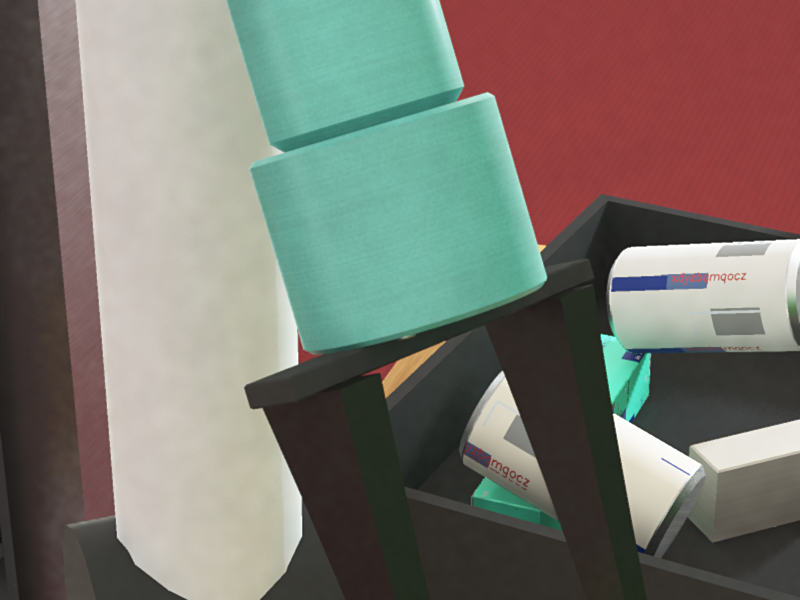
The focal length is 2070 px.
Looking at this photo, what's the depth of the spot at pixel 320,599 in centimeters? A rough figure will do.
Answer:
~88 cm.
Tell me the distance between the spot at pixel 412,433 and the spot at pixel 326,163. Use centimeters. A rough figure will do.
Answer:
~74 cm.
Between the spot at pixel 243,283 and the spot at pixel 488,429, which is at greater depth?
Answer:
The spot at pixel 488,429.
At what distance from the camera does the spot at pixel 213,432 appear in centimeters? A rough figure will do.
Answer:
~82 cm.
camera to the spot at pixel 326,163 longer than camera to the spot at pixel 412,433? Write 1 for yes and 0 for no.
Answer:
0
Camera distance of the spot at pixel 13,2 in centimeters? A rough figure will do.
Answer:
~210 cm.
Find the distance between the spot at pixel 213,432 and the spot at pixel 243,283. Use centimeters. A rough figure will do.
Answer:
~7 cm.
